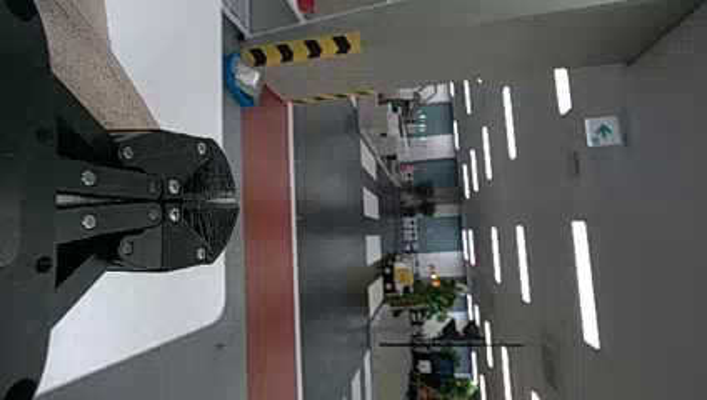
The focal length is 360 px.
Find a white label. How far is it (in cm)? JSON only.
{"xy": [602, 129], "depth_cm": 276.4}
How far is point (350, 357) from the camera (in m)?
4.850
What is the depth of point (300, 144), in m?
3.525
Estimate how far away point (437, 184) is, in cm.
1383.6
